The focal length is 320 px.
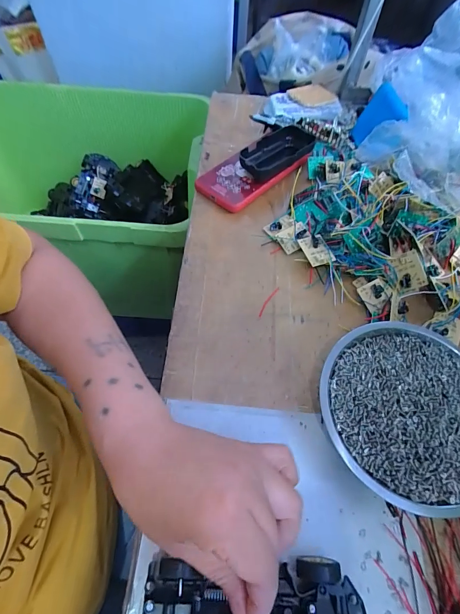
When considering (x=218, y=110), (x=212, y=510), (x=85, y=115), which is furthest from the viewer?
(x=85, y=115)

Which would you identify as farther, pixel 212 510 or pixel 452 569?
pixel 452 569

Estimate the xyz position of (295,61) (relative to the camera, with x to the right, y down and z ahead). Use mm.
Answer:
(112, -421, 556)

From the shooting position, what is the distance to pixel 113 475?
0.614 ft

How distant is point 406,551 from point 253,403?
0.155 metres

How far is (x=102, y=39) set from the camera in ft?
2.175

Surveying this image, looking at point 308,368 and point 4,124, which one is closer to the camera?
point 308,368

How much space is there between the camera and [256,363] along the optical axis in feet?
1.026

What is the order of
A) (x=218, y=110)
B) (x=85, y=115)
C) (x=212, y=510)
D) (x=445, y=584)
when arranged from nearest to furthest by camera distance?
1. (x=212, y=510)
2. (x=445, y=584)
3. (x=218, y=110)
4. (x=85, y=115)

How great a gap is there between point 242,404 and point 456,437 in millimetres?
168

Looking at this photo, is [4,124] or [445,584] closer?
[445,584]

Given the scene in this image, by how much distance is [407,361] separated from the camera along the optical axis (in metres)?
0.278

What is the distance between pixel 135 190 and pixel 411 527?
0.768 meters

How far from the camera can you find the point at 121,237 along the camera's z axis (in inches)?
19.78

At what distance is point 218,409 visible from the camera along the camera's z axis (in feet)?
0.948

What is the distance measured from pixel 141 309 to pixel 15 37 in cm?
94.9

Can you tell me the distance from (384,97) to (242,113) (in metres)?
0.206

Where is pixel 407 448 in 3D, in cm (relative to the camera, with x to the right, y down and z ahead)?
(13.4, 10.7, 24.4)

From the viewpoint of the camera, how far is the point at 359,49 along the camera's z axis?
47.0 cm

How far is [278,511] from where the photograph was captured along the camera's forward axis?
0.647 ft

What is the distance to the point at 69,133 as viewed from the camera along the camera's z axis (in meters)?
0.737

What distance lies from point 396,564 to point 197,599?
148mm

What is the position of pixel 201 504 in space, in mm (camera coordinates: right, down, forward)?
(-15, 101, 165)
